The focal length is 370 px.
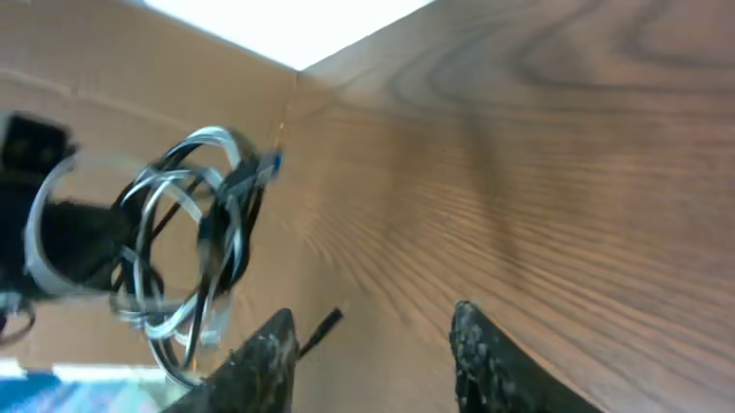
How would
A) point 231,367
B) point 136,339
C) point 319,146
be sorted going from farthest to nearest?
point 136,339 > point 319,146 > point 231,367

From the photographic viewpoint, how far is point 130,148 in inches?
31.35

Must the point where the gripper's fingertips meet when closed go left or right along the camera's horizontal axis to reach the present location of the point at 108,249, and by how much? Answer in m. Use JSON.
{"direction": "left", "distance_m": 0.157}

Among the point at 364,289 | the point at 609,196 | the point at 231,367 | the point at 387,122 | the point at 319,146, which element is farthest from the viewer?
the point at 319,146

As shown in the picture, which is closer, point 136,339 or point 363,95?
point 363,95

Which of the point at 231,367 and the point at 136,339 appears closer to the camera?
the point at 231,367

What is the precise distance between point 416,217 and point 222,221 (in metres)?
0.213

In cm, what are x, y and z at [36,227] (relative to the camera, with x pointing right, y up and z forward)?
(-20.2, -1.4, 22.7)

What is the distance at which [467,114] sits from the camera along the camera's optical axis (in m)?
0.337

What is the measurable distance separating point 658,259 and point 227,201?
0.223 m

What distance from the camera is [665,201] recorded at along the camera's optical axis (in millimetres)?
189

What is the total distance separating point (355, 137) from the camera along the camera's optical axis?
1.767 feet

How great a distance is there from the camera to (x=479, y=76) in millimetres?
337

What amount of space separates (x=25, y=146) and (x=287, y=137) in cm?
62.8

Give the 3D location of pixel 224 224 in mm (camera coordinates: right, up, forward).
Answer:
(-73, -10, 195)

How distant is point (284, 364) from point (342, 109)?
0.557m

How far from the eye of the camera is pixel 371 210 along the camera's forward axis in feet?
1.467

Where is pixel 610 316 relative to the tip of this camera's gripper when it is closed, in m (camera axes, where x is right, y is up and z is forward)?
(0.132, -0.025, 0.103)

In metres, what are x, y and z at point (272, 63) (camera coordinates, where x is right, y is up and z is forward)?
(-0.219, 0.339, 0.893)

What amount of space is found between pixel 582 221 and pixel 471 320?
0.585ft

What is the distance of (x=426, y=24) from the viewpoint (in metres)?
0.439

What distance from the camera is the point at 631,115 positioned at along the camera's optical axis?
214 mm

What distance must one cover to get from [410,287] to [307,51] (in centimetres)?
59.7

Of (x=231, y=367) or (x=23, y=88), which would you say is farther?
(x=23, y=88)

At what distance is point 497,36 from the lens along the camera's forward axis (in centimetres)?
32.9

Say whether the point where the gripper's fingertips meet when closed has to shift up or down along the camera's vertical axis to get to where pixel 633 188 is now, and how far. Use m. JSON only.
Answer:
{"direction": "up", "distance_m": 0.044}

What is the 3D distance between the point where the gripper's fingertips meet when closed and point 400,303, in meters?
0.270
